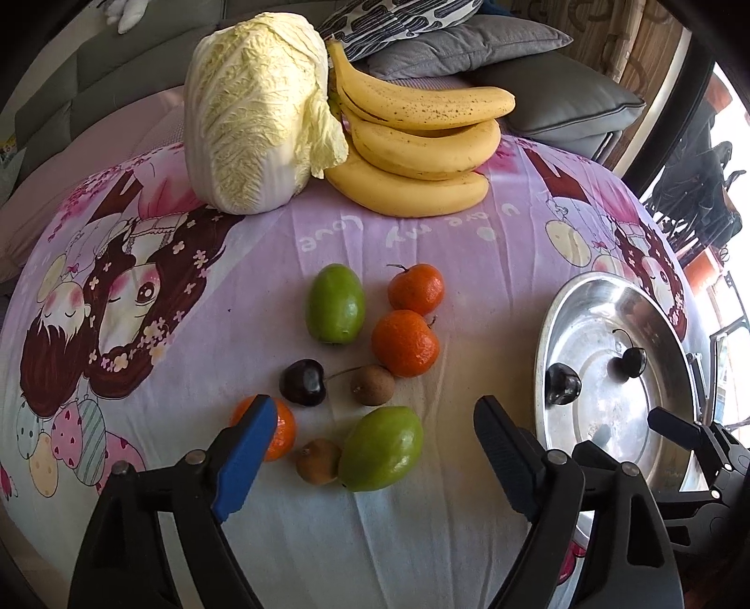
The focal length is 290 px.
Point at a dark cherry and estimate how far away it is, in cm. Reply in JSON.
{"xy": [300, 383], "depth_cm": 15.4}
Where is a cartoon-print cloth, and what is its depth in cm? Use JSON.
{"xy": [154, 309], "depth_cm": 18.1}
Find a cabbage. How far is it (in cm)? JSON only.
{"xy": [261, 128], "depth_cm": 13.5}
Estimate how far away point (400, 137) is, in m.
0.189
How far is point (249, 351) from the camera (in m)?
0.173
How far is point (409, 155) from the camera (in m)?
0.192
